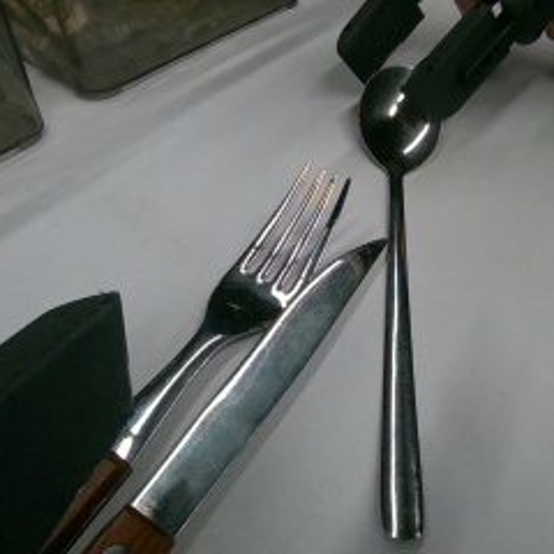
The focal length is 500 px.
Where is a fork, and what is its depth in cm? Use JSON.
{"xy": [236, 303], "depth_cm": 15.0}
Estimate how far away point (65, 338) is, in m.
0.069
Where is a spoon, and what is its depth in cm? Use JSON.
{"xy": [398, 347], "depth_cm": 14.9}
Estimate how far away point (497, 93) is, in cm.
25.5
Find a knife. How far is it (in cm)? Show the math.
Position in the image: (259, 372)
Endpoints: (222, 385), (263, 419)
Span in the image = √((263 - 222)² + (419 - 385)²) = 53 px
True span ≈ 1.4 cm
Depth = focal length · true span / span in the image = 500 · 1.4 / 53 = 13.2 cm
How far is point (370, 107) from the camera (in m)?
0.207
